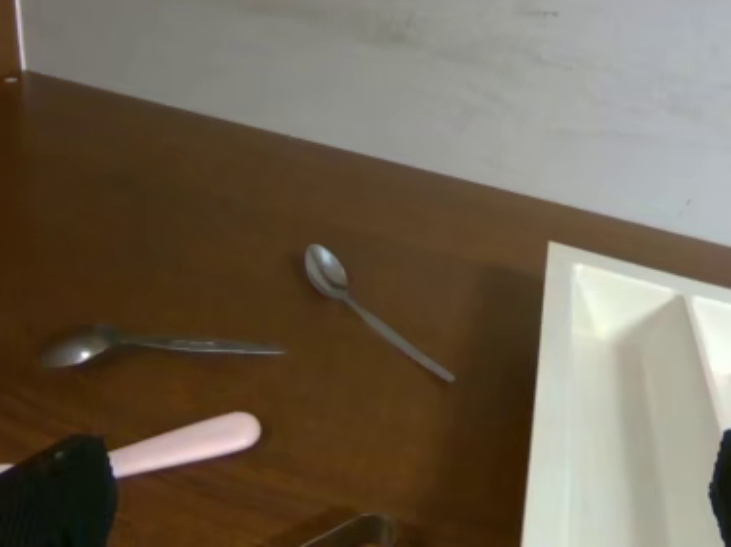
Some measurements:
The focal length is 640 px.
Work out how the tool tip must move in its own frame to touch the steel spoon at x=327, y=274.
Left 6.3 cm, down 14.2 cm and forward 31.2 cm.

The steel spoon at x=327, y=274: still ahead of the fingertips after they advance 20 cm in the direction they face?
Yep.

